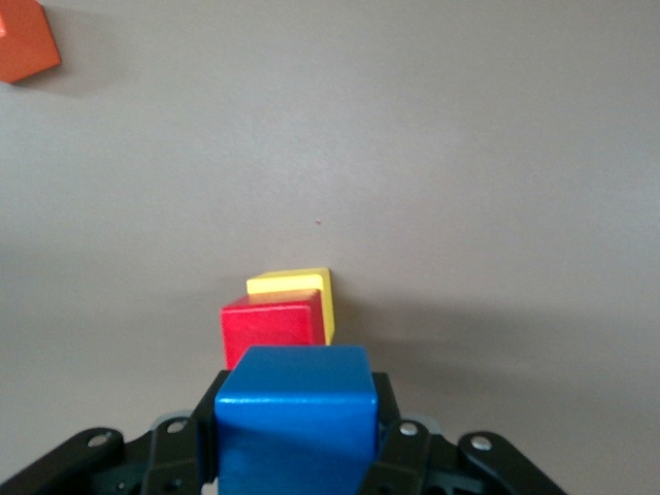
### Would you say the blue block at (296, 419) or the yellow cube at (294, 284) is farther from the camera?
The yellow cube

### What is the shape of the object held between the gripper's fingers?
A cube-like block

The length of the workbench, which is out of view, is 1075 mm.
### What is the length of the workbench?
1075 mm

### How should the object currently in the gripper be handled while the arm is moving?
Keep a steady grip on its sides

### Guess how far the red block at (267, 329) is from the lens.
207 mm

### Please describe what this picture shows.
A black gripper holds a blue block above a plain grey surface, with a red block and a yellow block just beyond it and part of an orange-red block at the upper left.

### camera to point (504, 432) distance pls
297 mm

